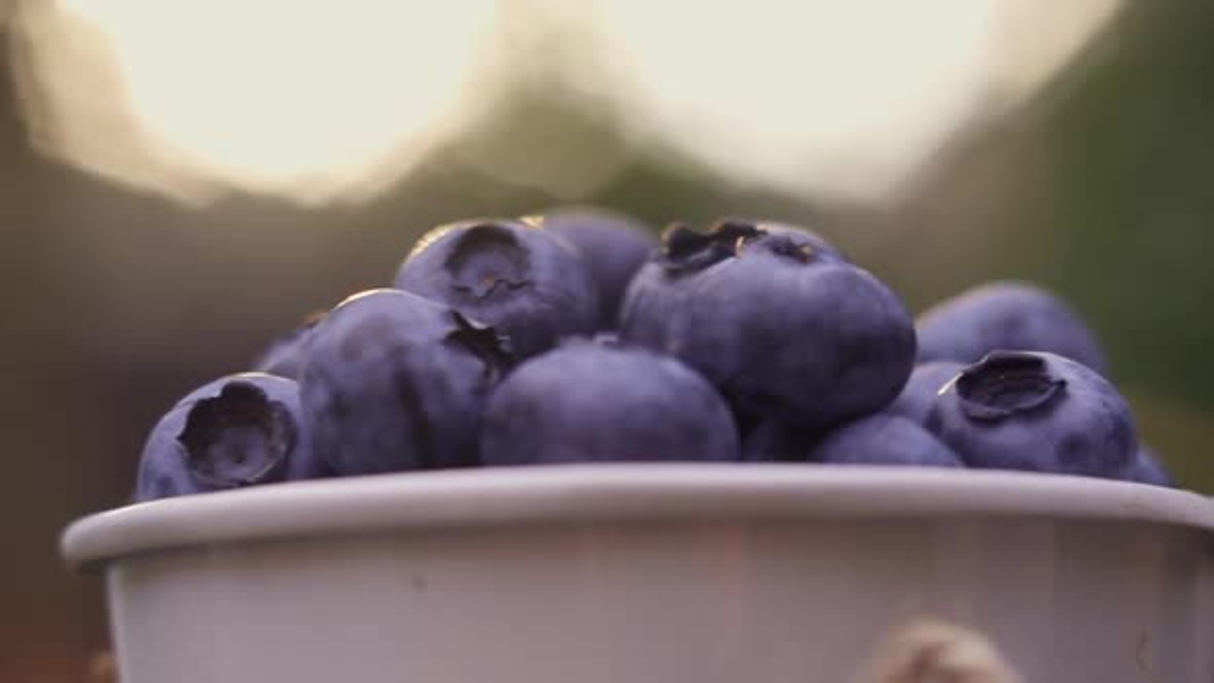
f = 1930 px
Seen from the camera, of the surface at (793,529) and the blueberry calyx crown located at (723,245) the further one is the blueberry calyx crown located at (723,245).
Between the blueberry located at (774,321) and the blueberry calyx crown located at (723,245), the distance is 1.1 centimeters.
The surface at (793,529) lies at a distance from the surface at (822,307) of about 1.8 centimeters.
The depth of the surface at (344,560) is 9.9 centimeters.
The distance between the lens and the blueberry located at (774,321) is 11.0 centimeters.
